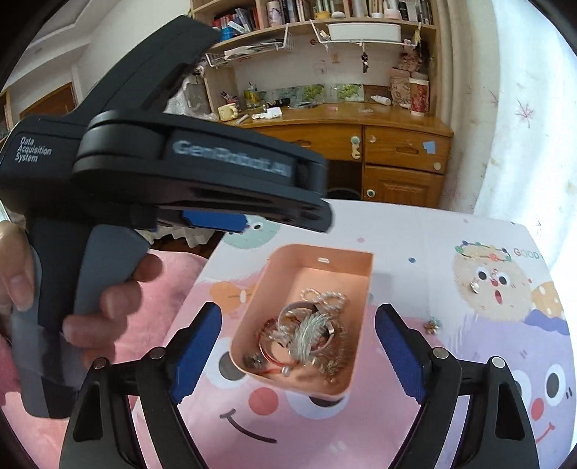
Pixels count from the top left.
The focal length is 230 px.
Operator: which is nearer, the spot at (249, 87) or the spot at (409, 322)
[A] the spot at (409, 322)
[B] the spot at (249, 87)
Robot: [A] the spot at (409, 322)
Operator: Tell me whether the spot at (471, 165) is closer to the camera than the spot at (281, 115).
[A] Yes
[B] No
Robot: [A] Yes
Operator: Give the depth of the spot at (314, 317) relative to the camera.
[A] 32.4 cm
[B] 16.4 cm
[C] 23.1 cm
[D] 45.4 cm
Robot: [C] 23.1 cm
Operator: Is the spot at (221, 271) nearer to the camera than the spot at (333, 289), or the other way round?
[A] the spot at (221, 271)
[B] the spot at (333, 289)
Robot: [B] the spot at (333, 289)
Operator: Next, the distance between the spot at (409, 322) and the spot at (281, 115).
[A] 91.8 cm
[B] 153.3 cm
Robot: [A] 91.8 cm
